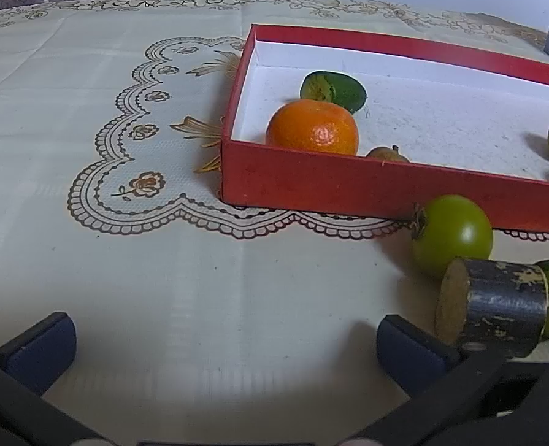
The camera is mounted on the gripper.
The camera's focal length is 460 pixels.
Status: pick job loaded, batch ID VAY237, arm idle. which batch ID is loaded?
VAY237
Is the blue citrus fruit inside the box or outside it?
Inside, but it's orange, not blue.
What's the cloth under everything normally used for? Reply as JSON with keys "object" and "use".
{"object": "tablecloth", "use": "covering and protecting a table"}
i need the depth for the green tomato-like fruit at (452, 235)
~16.6 centimetres
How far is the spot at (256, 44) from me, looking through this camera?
~32.9 centimetres
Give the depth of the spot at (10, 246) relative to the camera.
~17.6 centimetres
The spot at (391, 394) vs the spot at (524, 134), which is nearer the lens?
The spot at (391, 394)
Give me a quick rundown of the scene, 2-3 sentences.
A gripper with two dark fingertips is over a table covered by a pale cloth with a brown and gold lacy floral pattern. A shallow red-rimmed box with a white interior sits toward the upper right, holding a few pieces of produce. A round green fruit and a dark cylindrical piece with a pale cut end are on the cloth in front of it.
